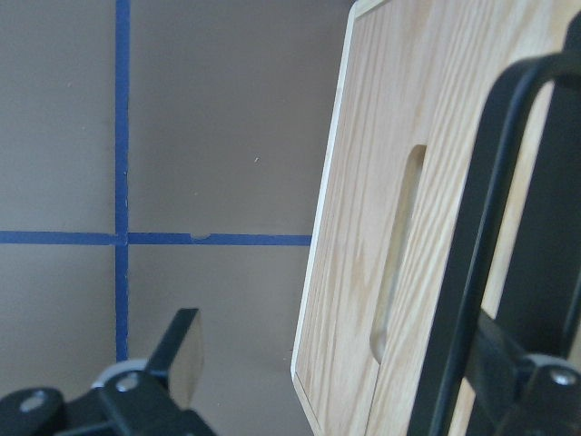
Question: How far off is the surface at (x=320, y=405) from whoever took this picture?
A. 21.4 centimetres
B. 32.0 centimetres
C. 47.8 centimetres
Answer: B. 32.0 centimetres

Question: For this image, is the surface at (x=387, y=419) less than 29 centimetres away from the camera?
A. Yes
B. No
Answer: A. Yes

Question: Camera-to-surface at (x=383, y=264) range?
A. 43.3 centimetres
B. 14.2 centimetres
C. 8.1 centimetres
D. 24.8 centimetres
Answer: D. 24.8 centimetres

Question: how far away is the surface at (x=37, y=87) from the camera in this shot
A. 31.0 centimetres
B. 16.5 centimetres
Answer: A. 31.0 centimetres

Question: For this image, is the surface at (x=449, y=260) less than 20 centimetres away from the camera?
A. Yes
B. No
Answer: A. Yes

